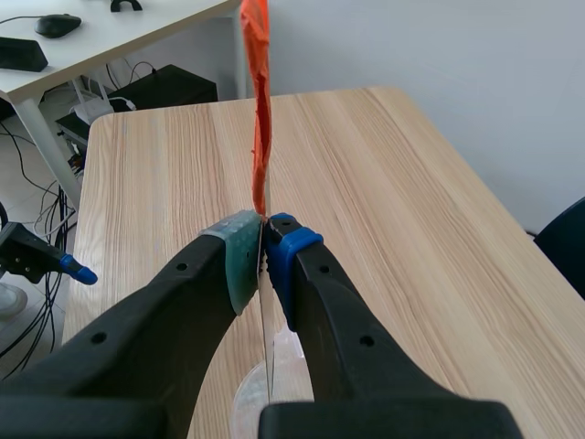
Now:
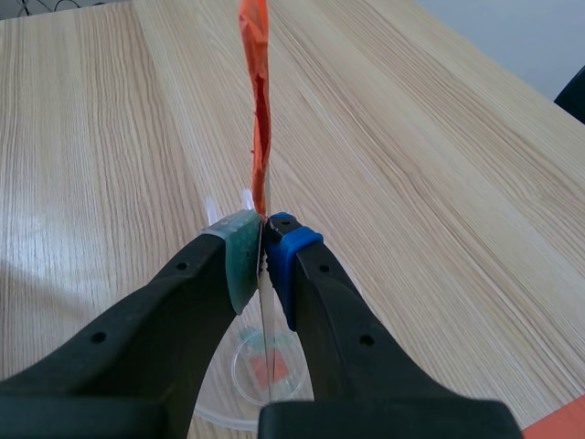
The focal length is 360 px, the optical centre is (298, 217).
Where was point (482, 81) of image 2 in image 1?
[480, 215]
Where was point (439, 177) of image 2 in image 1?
[431, 302]
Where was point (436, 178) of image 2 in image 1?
[428, 302]
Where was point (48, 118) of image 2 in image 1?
[141, 207]
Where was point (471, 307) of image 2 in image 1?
hidden
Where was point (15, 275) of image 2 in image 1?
hidden
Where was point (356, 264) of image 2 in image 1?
hidden
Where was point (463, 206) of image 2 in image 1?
[446, 329]
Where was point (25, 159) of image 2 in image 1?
[123, 242]
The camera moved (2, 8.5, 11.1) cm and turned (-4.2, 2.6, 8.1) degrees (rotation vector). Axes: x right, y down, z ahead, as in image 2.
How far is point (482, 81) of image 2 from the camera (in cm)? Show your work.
Match in image 1: (480, 215)
Lens distortion: small
Without the rotation = (480, 215) rotated by (4.2, -2.6, -8.1) degrees = (457, 165)
Disparity in y = 165 - 81 = 84 px
Pixels from centre = 165 - 217 = -52 px
Depth = (focal length × move down - pixels from centre × move ahead) / disparity = (360 × 8.5 - (-52) × 11.1) / 84 = (3060 - (-577.2)) / 84 = 3637.2 / 84 = 43.3 cm
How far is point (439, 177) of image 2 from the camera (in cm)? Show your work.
Match in image 1: (431, 302)
Lens distortion: small
Without the rotation = (431, 302) rotated by (4.2, -2.6, -8.1) degrees = (420, 256)
Disparity in y = 256 - 177 = 79 px
Pixels from centre = 256 - 217 = 39 px
Depth = (focal length × move down - pixels from centre × move ahead) / disparity = (360 × 8.5 - 39 × 11.1) / 79 = (3060 - 432.9) / 79 = 2627.1 / 79 = 33.3 cm
